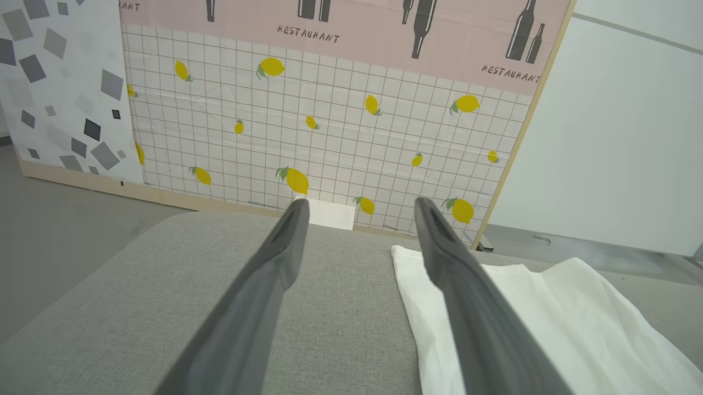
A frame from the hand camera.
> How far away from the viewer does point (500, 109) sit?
Roughly 799mm from the viewpoint.
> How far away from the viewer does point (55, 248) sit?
Roughly 775mm from the viewpoint.
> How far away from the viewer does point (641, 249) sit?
Roughly 1141mm from the viewpoint.
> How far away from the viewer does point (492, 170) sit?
Roughly 872mm from the viewpoint.
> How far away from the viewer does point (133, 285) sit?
Roughly 295mm from the viewpoint.
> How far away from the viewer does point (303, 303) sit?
Roughly 294mm from the viewpoint.
